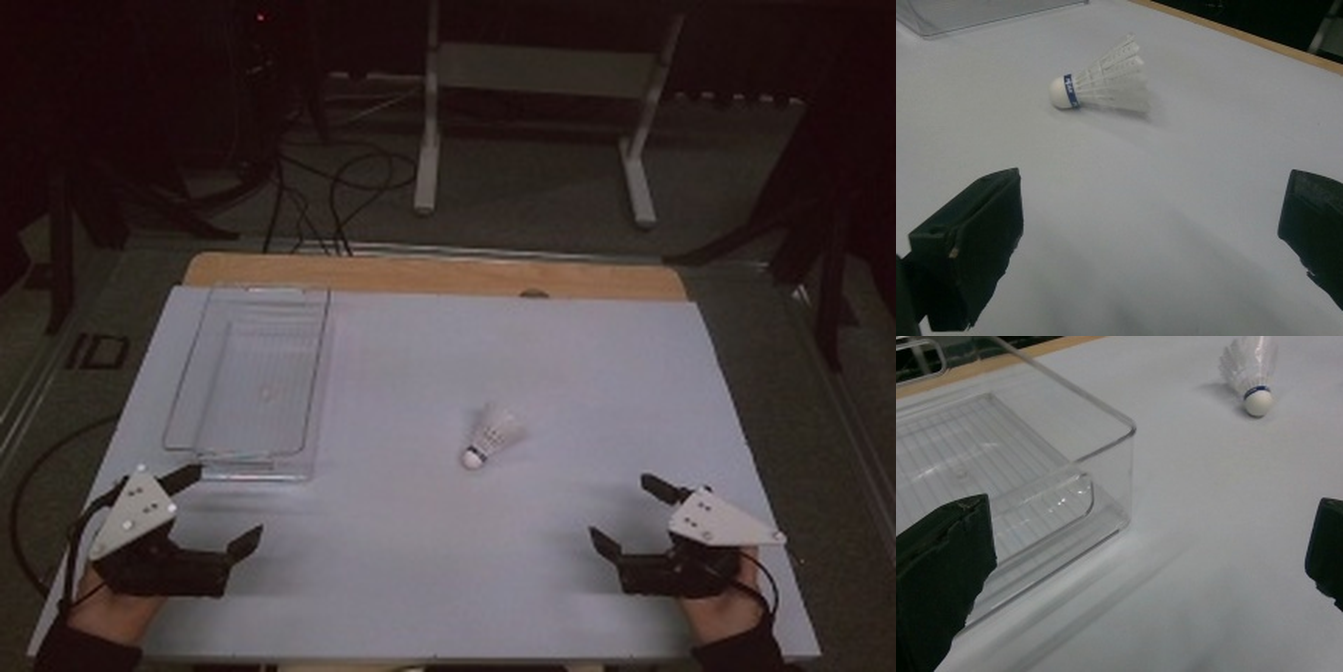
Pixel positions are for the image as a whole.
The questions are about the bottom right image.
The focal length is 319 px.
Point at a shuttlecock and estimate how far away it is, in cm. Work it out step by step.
Location: (1251, 370)
Edges: (1221, 373), (1271, 376)
Size in the image = √((1271 - 1221)² + (376 - 373)²) = 50 px
True size ≈ 5.1 cm
Depth = focal length · true size / size in the image = 319 · 5.1 / 50 = 32.5 cm
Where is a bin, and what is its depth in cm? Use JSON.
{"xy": [1110, 480], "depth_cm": 18.1}
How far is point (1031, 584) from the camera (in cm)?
19.2
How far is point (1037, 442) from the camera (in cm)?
29.2
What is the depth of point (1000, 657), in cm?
16.3
